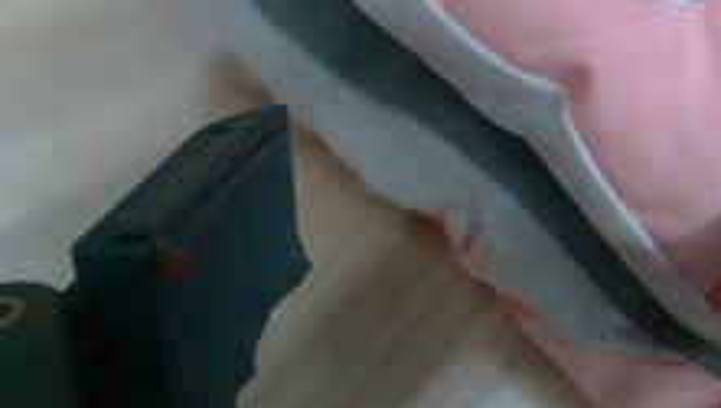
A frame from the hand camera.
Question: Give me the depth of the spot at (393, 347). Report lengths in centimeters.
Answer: 13.7 cm, roughly.

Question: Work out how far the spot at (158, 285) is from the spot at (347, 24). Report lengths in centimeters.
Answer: ~5.8 cm

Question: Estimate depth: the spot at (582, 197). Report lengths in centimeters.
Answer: Estimated at 8.1 cm.

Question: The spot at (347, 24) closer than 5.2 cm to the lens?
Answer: nope

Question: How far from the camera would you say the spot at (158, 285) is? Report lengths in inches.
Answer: Around 2.7 in.

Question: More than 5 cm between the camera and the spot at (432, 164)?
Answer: yep

